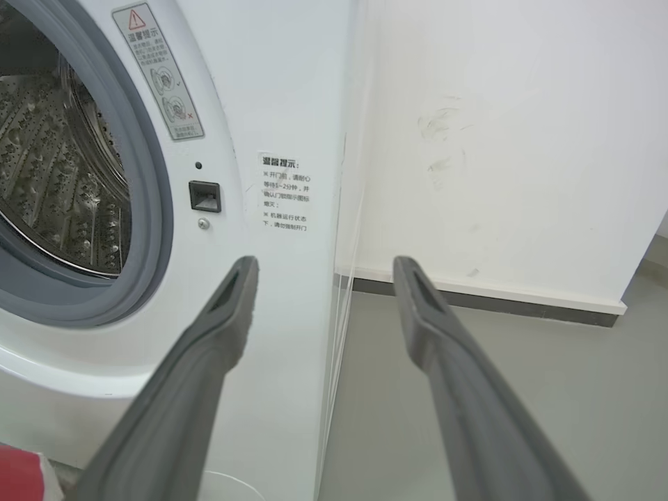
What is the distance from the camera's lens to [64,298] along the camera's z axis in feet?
1.171

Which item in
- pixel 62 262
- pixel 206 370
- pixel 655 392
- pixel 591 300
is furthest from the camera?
pixel 591 300

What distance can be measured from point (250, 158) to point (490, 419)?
0.185 metres

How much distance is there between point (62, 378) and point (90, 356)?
0.054 m

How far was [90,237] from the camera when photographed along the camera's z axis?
1.901 feet

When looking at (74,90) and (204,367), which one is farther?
(74,90)

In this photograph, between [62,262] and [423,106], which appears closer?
[62,262]

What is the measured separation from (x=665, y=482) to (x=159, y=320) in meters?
0.804

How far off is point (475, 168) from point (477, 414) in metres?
0.798

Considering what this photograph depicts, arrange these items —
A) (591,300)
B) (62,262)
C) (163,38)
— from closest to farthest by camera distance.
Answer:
(163,38) < (62,262) < (591,300)

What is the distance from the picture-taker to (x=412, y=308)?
9.2 cm

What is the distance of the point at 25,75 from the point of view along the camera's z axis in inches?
19.52

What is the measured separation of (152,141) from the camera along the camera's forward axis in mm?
233

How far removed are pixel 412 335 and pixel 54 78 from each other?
31.08 inches

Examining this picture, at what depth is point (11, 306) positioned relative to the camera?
347 mm

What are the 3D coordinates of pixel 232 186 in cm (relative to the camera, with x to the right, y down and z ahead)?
(-7.2, -4.5, 23.8)

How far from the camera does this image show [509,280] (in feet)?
2.880

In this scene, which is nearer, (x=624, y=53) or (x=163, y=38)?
(x=163, y=38)

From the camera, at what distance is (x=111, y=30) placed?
200mm

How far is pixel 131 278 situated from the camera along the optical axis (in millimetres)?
291

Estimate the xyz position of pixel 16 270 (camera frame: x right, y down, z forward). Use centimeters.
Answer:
(-37.0, 2.3, 37.2)

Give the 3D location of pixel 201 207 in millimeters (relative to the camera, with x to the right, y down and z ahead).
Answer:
(-98, -32, 248)

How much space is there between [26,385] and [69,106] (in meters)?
0.517
